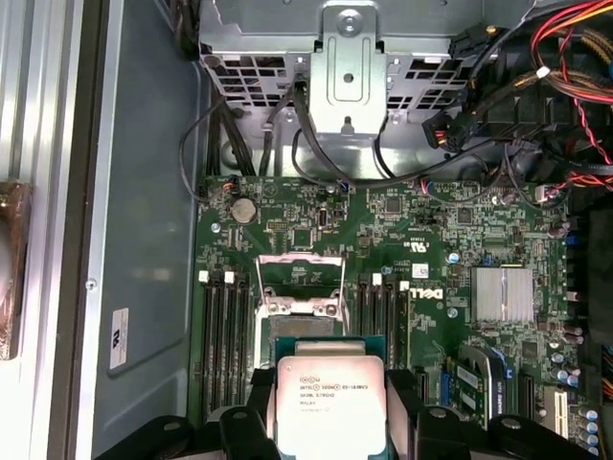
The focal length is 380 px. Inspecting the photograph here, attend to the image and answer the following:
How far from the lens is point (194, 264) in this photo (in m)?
0.313

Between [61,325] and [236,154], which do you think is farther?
[236,154]

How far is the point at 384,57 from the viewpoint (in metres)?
0.238

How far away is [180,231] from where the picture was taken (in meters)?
0.289

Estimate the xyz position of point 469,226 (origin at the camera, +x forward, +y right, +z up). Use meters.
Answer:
(0.308, 0.133, 0.007)

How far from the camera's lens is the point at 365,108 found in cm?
23.6

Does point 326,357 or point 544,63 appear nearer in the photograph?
point 326,357

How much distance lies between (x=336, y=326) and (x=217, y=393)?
0.109 meters

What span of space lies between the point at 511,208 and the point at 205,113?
259 millimetres

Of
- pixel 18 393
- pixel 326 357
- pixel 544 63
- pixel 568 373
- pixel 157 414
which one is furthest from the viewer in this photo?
pixel 18 393

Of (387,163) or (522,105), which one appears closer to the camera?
(522,105)

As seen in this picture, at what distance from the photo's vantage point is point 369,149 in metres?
0.330

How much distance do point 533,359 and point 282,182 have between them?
9.75 inches

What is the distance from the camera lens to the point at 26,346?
33.8 centimetres

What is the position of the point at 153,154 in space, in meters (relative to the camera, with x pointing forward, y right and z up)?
(0.237, -0.096, 0.050)

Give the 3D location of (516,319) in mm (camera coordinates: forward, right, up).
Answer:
(289, 162, -65)

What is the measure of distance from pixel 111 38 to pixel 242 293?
19.6 cm

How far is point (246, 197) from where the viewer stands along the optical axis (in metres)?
0.315

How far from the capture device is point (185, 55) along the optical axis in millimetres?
274

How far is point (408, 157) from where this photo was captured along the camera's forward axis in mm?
328

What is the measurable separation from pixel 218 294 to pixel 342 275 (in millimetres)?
101

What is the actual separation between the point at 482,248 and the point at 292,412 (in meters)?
0.226

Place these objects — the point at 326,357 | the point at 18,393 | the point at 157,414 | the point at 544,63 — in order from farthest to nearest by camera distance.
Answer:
the point at 18,393, the point at 157,414, the point at 544,63, the point at 326,357
